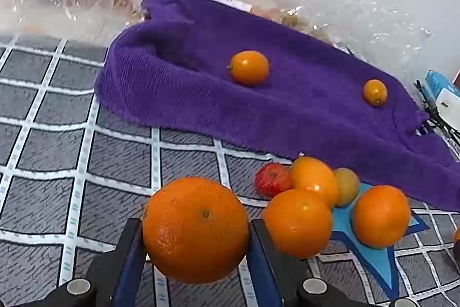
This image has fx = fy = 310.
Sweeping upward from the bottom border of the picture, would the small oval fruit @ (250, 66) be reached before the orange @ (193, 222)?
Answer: no
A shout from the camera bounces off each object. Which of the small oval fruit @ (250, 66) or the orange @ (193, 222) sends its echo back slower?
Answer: the small oval fruit
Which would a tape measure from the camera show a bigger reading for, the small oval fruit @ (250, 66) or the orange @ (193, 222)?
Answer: the small oval fruit
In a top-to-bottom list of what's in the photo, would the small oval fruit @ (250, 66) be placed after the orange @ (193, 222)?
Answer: no
